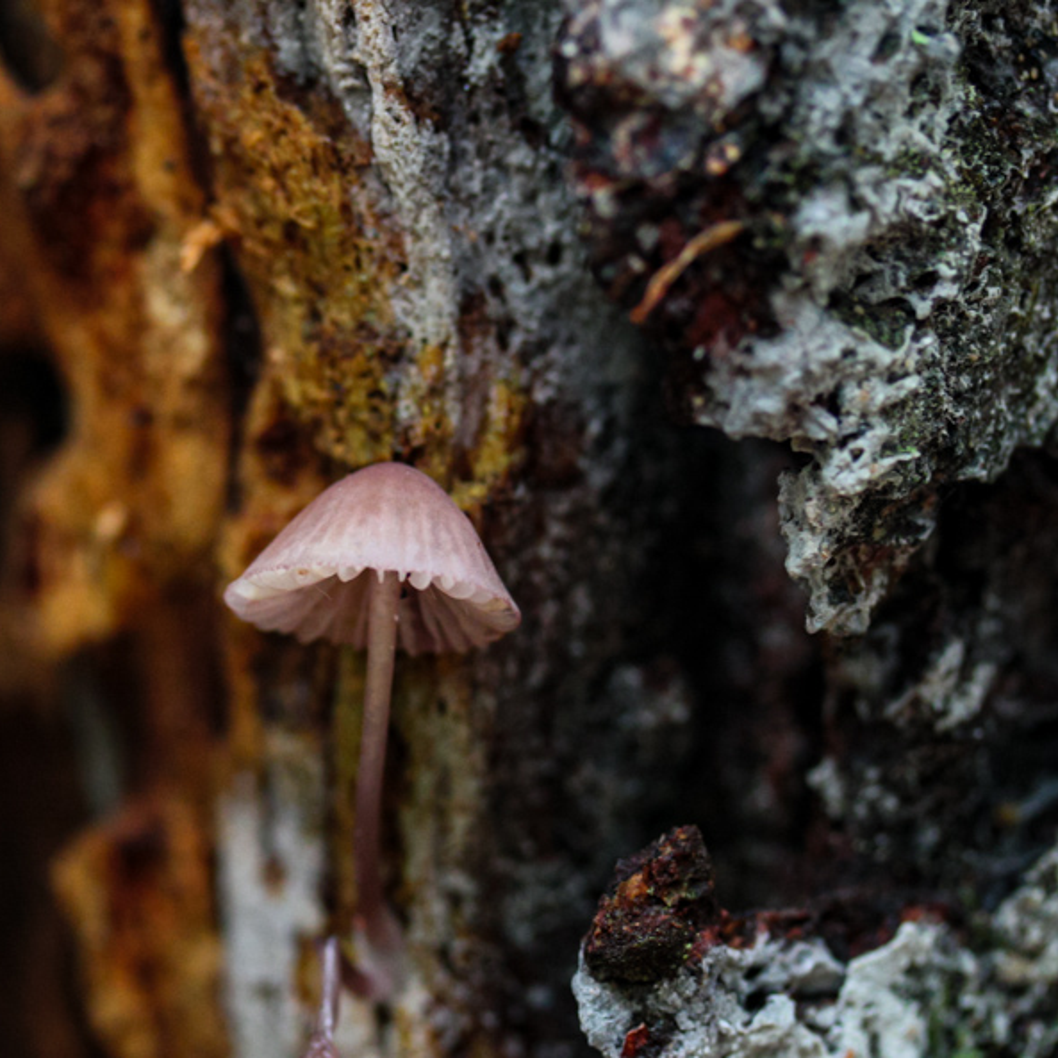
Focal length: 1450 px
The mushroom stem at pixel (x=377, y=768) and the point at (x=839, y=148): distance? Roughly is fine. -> Roughly 6 cm.
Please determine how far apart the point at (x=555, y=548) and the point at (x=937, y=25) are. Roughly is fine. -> It's about 5 cm.
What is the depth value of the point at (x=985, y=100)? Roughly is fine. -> 10 cm.
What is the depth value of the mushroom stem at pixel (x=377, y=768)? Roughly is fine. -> 12 cm from the camera.
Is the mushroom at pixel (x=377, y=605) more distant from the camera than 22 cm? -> no
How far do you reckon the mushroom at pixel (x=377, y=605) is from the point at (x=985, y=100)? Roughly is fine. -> I get 6 cm.
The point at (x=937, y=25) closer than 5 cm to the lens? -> no
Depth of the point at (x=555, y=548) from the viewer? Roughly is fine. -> It's roughly 12 cm from the lens.
